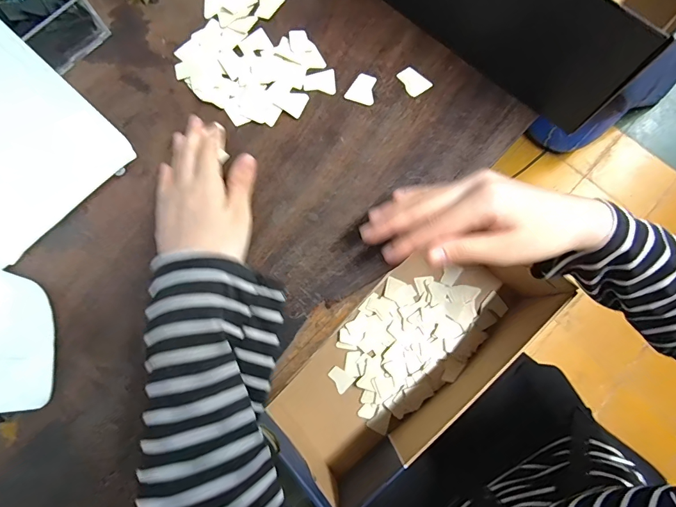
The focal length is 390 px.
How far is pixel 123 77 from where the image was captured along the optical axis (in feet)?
1.250

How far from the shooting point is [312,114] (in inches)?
14.42

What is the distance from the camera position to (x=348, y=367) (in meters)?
0.491

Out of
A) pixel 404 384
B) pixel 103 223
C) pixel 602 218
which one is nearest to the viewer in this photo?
pixel 602 218

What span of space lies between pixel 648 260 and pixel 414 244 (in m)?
0.175

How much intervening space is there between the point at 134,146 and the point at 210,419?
251 mm

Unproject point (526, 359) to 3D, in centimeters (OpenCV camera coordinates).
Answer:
(25.3, 14.2, 52.3)

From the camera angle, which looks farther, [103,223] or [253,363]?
[103,223]

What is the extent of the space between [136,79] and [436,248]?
32.6 centimetres

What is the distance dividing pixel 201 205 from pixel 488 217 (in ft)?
0.686

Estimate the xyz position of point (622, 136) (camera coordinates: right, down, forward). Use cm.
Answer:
(83.3, -34.4, 113.8)

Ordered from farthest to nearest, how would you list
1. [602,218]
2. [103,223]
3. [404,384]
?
[404,384], [103,223], [602,218]

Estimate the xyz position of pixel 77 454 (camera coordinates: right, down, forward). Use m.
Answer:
(-0.195, 0.151, 0.299)

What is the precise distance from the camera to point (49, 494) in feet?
0.955

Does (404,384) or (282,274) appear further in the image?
(404,384)

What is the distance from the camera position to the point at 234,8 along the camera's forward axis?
0.393 metres

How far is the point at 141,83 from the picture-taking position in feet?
1.243

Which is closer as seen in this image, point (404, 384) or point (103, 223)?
point (103, 223)

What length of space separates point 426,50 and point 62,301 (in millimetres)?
396

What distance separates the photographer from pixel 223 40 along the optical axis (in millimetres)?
386

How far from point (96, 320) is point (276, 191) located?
0.592 feet

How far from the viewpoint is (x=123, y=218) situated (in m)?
0.345

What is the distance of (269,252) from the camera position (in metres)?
0.334
